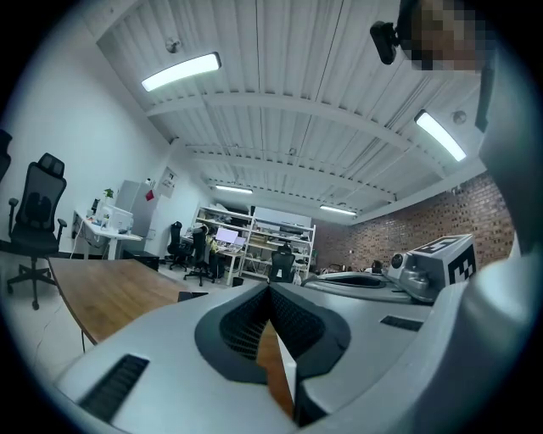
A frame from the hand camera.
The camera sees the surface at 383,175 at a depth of 215 centimetres.
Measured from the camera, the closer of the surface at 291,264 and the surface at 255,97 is the surface at 255,97.
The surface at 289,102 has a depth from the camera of 128 centimetres.
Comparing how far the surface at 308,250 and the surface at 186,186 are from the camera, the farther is the surface at 308,250.
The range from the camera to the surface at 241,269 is 337 centimetres.
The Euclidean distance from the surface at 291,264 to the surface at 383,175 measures 272 centimetres.
